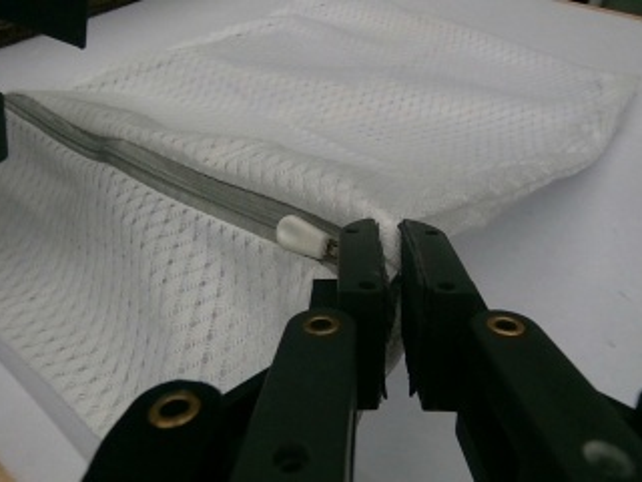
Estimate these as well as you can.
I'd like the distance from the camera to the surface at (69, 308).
7.0 in

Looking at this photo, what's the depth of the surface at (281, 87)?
11.3 in

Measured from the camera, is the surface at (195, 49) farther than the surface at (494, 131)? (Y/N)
Y

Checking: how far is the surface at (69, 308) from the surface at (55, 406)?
1.6 in

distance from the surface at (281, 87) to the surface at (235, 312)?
7.4 in

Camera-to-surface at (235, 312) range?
5.7 in

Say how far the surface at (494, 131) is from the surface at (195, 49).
8.8 in

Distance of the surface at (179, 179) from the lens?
6.8 in

